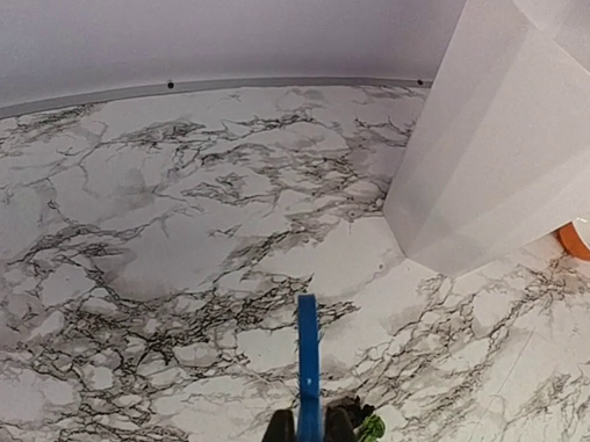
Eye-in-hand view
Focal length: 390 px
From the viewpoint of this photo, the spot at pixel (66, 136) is sixteen inches away.
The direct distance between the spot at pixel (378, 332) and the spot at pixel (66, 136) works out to seventeen inches.
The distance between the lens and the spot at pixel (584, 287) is eighteen inches.
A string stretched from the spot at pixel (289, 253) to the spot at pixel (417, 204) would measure five inches.
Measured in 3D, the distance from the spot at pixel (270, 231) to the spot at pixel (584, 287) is eighteen inches.
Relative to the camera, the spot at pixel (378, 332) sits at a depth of fifteen inches.
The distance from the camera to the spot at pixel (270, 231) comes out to sixteen inches.
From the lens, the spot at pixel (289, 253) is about sixteen inches away.
